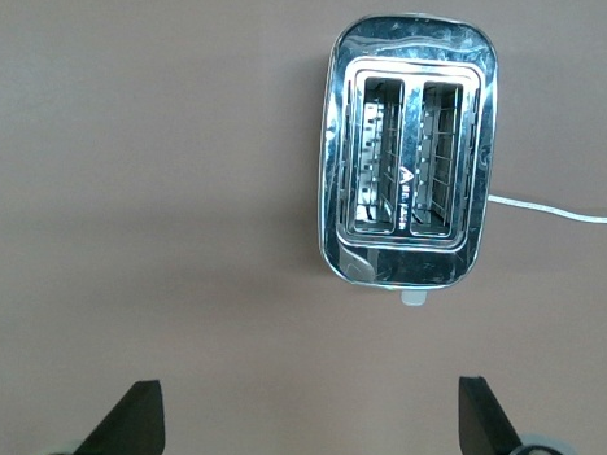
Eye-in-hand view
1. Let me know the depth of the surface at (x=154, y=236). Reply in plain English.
The surface at (x=154, y=236) sits about 0.661 m away.
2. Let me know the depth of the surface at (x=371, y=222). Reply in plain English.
The surface at (x=371, y=222) sits about 0.468 m away.
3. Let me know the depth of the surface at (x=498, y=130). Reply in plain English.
The surface at (x=498, y=130) sits about 0.603 m away.
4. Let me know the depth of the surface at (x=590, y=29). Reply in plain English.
The surface at (x=590, y=29) sits about 0.572 m away.
